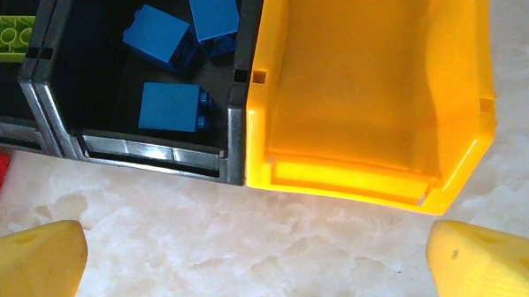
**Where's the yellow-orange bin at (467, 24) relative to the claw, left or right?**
right

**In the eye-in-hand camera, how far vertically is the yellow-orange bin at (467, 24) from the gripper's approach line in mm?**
32 up

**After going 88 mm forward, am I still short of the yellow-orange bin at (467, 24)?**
yes

